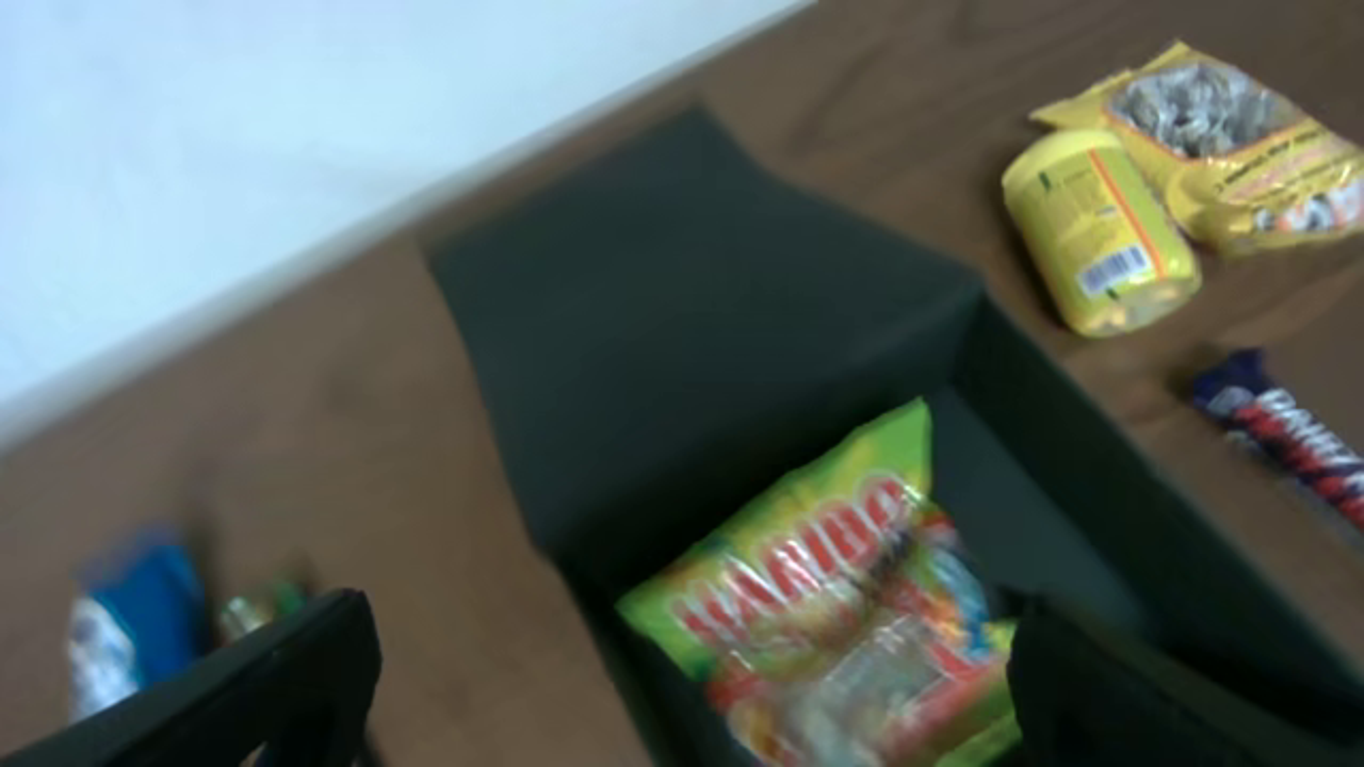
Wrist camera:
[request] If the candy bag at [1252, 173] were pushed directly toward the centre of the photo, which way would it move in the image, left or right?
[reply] left
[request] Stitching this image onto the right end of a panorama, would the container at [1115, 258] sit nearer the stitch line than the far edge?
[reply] no
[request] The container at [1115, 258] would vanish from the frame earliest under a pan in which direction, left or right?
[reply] left
